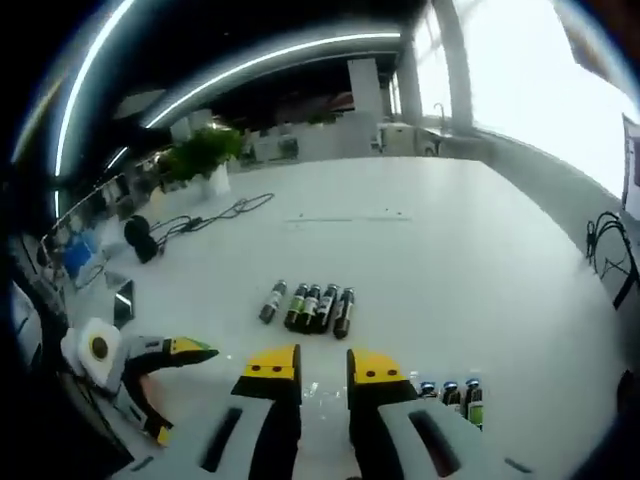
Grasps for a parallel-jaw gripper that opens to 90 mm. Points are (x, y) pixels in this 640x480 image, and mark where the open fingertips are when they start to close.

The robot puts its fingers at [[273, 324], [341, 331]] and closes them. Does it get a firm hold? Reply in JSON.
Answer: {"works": false, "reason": "blocked"}

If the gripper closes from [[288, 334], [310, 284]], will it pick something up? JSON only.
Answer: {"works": true}

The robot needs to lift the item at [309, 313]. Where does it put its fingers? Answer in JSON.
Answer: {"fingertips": [[302, 334], [324, 285]]}

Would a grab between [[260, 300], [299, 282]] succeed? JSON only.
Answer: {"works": true}

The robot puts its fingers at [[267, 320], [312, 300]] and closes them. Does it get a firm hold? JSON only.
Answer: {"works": false, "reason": "finger_hits_object"}

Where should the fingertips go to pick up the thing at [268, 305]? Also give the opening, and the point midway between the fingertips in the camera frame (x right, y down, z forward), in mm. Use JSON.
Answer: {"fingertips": [[267, 296], [289, 301]], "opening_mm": 37, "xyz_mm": [-76, 74, 285]}

